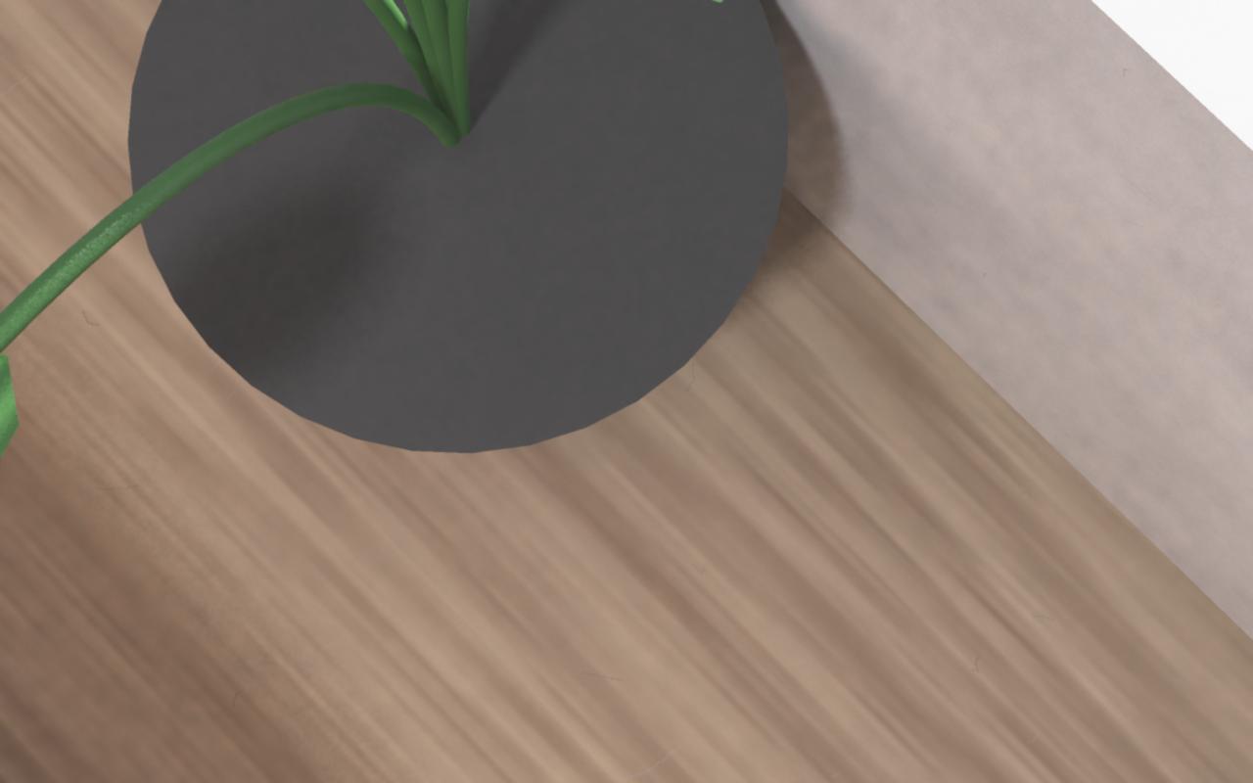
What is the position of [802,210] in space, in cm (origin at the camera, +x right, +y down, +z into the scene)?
(4.5, -4.7, 59.9)

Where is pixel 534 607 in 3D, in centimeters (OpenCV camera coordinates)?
(-2.3, 5.4, 58.0)

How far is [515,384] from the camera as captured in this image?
466mm

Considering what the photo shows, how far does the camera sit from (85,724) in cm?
57.3

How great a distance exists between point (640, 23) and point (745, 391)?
0.449ft

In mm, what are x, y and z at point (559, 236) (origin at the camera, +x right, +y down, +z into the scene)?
(-14, -32, 472)

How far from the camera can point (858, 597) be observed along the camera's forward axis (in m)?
0.581

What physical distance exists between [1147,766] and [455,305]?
0.223 metres

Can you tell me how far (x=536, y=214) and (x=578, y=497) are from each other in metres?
0.129

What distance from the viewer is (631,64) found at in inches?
18.84

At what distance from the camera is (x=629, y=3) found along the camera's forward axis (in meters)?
0.481

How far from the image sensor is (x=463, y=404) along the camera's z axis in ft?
1.526

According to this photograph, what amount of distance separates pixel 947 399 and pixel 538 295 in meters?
0.158

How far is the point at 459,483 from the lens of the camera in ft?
1.920

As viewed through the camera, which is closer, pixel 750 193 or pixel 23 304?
pixel 23 304

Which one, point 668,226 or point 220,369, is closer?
point 668,226

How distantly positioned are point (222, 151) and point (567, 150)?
131mm

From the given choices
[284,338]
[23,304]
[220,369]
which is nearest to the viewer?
[23,304]

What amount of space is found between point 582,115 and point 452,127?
2.9cm

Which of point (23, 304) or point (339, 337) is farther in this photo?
point (339, 337)

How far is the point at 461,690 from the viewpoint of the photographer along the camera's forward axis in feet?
1.889

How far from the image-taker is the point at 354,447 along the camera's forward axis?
0.587 meters

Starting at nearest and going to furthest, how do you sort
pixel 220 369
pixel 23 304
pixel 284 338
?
pixel 23 304, pixel 284 338, pixel 220 369
